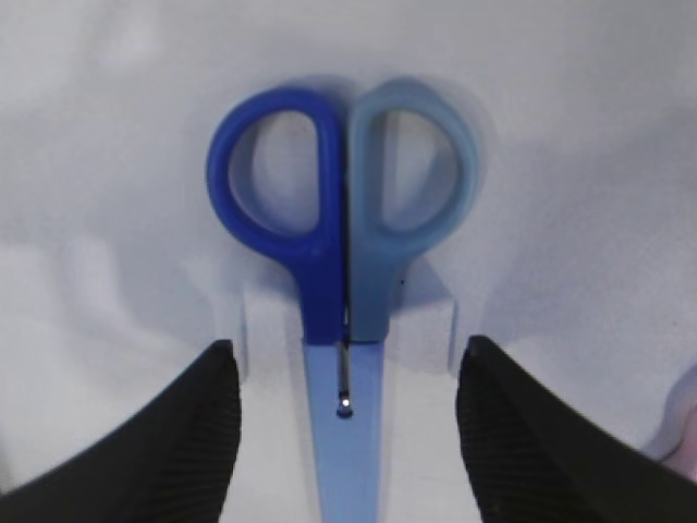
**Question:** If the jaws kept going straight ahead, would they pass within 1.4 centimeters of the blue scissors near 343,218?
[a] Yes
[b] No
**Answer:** b

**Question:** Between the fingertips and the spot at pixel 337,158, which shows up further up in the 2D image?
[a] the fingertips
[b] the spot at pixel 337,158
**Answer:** b

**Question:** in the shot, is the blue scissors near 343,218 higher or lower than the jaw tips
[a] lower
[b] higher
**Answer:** b

